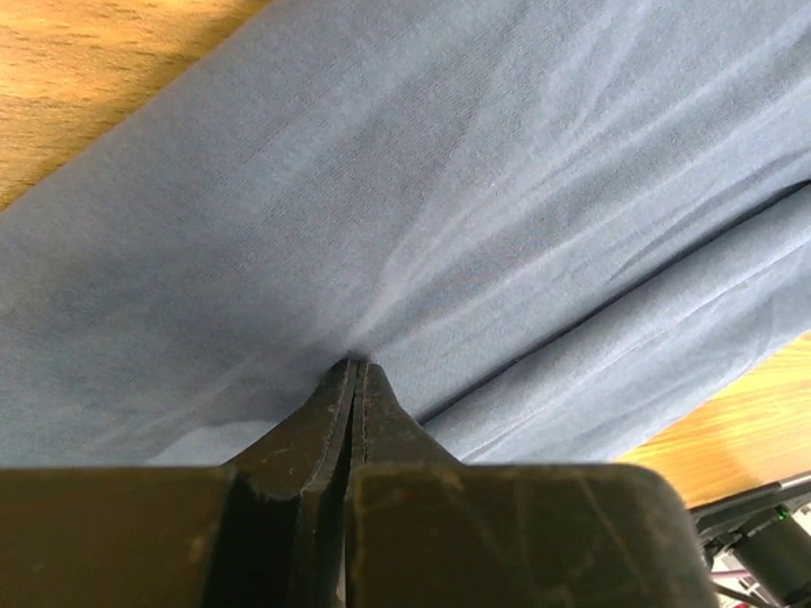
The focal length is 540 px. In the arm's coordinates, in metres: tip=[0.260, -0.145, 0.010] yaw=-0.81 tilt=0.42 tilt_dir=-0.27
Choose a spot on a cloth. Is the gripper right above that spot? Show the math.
Cloth: at (518, 192)
Going straight down, the gripper lands at: (356, 367)
Offset right in the picture ≈ 0.043 m
Offset up in the picture ≈ 0.047 m
Picture right, in the arm's axes = (cos(yaw), sin(yaw)) = (cos(-0.81), sin(-0.81)) = (0.689, -0.724)
Picture up, in the arm's axes = (-sin(yaw), cos(yaw)) = (0.724, 0.689)
Move = offset right × picture right + offset up × picture up = 0.043 × (0.689, -0.724) + 0.047 × (0.724, 0.689) = (0.064, 0.001) m
Goal = tip + move = (0.260, -0.145) + (0.064, 0.001) = (0.324, -0.144) m
Length of the move = √(0.064² + 0.001²) = 0.064 m
Lined up (within 0.02 m)? 0.064 ≥ 0.02, so no
